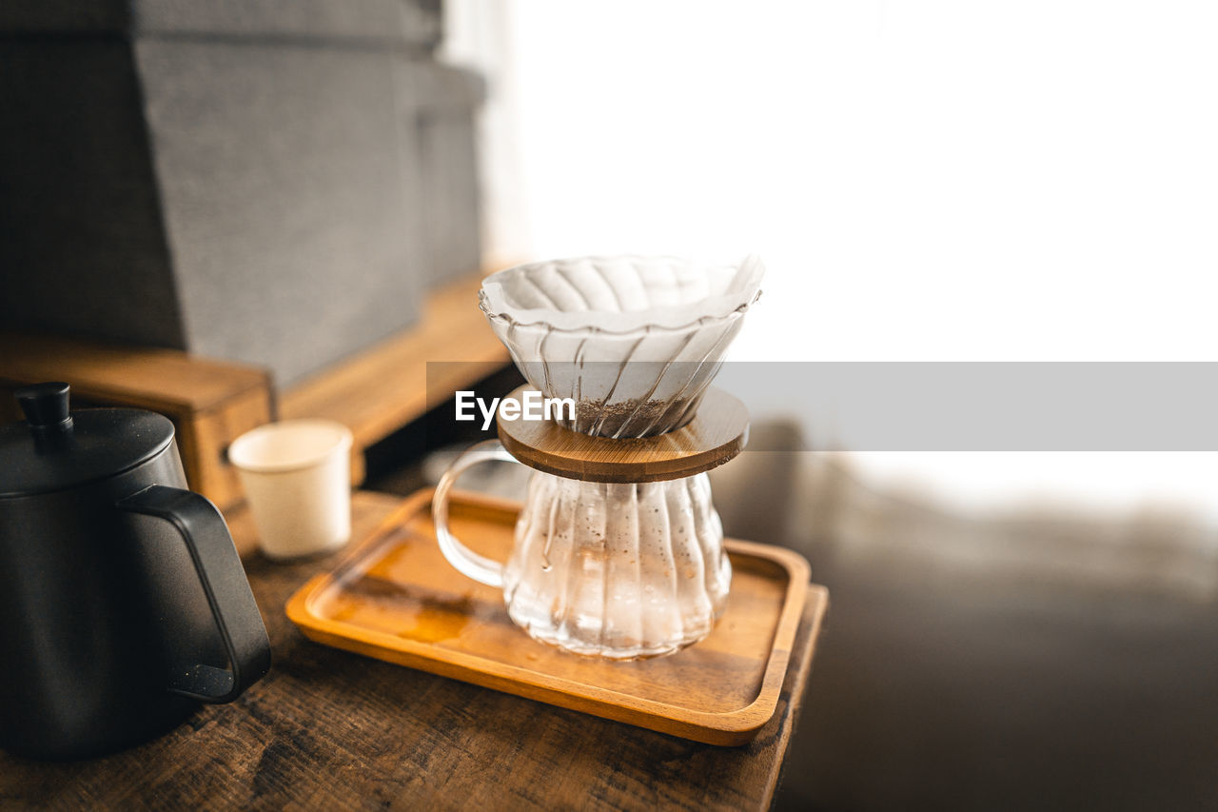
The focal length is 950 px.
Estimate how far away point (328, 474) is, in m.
0.485
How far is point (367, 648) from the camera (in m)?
0.418
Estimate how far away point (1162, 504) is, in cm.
66.7
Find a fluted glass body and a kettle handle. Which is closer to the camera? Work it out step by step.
Fluted glass body: pixel (618, 564), depth: about 39.4 cm
Kettle handle: pixel (217, 593), depth: about 33.9 cm
Comparison: 33.9 < 39.4
Closer to the camera: kettle handle
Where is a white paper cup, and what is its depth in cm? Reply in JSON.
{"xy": [297, 485], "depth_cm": 47.4}
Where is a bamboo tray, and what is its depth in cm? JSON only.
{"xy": [510, 661], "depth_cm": 40.8}
